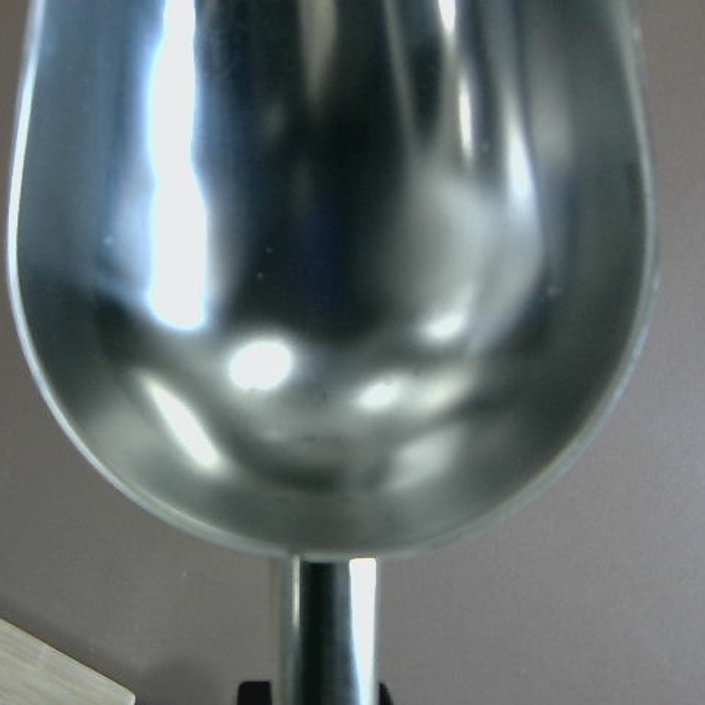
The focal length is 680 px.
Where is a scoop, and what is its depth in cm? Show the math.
Pixel: (332, 243)
Opposite edges: (25, 352), (638, 352)
Size in the image = 638 - 25 = 613 px
Actual size: about 9.6 cm
Distance = focal length * actual size / size in the image = 680 * 9.6 / 613 = 10.6 cm
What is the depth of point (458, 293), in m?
0.10
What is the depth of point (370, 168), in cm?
11.0
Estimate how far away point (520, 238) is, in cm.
10.4
